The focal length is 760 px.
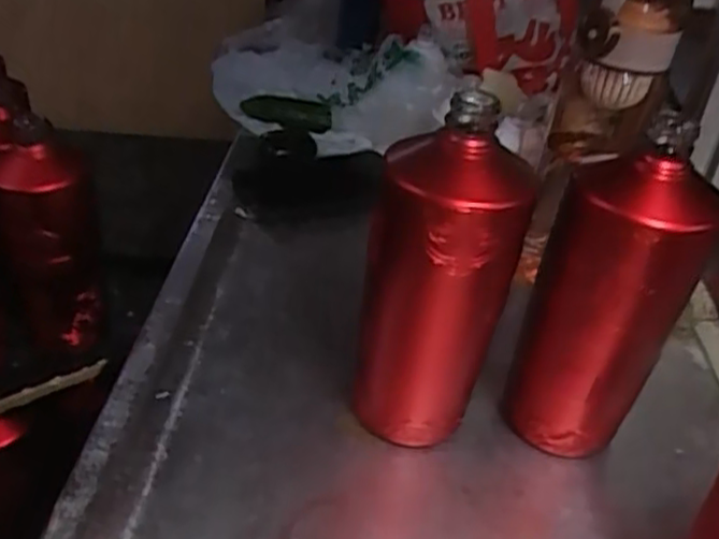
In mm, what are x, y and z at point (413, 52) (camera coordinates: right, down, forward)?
(64, -262, 914)

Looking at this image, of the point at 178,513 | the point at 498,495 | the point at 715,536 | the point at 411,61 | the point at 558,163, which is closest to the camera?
the point at 715,536

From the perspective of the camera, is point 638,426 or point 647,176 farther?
point 638,426

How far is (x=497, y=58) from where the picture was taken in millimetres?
1084

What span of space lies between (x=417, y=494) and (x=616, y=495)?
0.130 metres

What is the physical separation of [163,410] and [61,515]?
96 mm

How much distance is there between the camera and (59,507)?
1.317 feet

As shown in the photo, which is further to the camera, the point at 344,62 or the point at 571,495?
the point at 344,62

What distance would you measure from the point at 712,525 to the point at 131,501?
300 mm

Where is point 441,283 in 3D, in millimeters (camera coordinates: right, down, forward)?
(45, 8, 418)

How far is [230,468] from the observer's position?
444mm

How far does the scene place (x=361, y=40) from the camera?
3.670 ft

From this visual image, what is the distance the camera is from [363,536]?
0.427 metres

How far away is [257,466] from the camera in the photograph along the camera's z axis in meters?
0.451

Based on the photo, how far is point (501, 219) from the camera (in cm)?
39.6

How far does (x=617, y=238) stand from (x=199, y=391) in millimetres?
277

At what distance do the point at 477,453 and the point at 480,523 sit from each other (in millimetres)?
61

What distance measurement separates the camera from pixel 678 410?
1.850ft

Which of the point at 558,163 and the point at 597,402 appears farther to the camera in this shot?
the point at 558,163

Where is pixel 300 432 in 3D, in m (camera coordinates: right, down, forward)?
(-0.038, 0.103, 0.478)

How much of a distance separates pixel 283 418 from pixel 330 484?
0.189ft

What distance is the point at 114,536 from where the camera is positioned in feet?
1.294

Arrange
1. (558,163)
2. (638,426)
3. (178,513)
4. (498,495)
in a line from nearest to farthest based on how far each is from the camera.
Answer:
(178,513)
(498,495)
(638,426)
(558,163)
